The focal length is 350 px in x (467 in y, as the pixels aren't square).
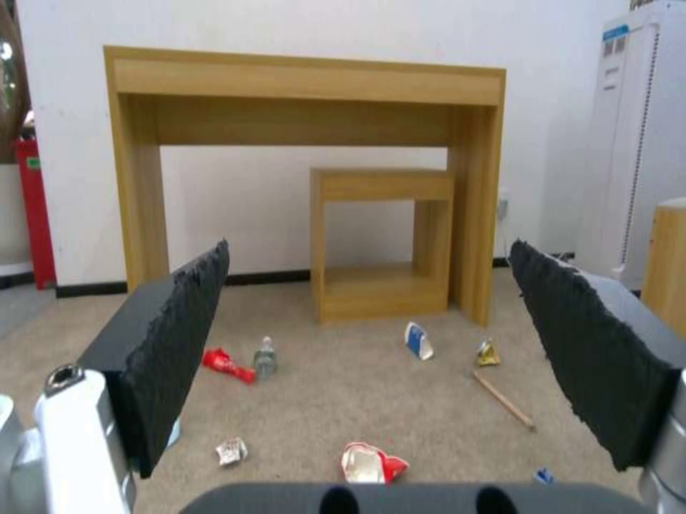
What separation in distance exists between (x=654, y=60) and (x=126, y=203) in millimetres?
2113

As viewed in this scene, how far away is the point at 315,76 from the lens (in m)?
1.15

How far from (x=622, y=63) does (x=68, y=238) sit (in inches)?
105.05

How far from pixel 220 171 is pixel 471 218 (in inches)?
47.84

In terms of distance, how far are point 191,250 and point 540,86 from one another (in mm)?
2091

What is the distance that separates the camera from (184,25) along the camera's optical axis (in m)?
1.59

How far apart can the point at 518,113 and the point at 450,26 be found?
0.56m

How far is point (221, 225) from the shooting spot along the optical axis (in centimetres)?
176.0

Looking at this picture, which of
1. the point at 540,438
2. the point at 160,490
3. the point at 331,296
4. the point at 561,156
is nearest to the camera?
the point at 160,490

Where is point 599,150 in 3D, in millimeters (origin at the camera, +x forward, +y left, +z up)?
(1689, -1277, 397)

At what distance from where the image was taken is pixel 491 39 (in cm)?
190.5

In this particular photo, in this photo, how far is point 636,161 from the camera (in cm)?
152.7

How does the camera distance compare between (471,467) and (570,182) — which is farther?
(570,182)

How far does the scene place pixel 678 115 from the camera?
4.971ft

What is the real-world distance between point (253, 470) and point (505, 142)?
6.256 feet

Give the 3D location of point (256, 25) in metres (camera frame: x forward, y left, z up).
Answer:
(1.654, 0.419, 0.842)

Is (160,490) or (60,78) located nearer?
(160,490)

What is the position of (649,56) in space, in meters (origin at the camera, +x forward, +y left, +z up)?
(1.463, -1.316, 0.645)

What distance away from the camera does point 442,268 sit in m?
1.53

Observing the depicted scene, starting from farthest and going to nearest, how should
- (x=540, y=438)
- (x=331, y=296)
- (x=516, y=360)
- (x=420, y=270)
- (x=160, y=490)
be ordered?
1. (x=420, y=270)
2. (x=331, y=296)
3. (x=516, y=360)
4. (x=540, y=438)
5. (x=160, y=490)

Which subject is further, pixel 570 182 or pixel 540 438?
pixel 570 182

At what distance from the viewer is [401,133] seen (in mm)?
1583

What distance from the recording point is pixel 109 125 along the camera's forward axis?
5.204ft
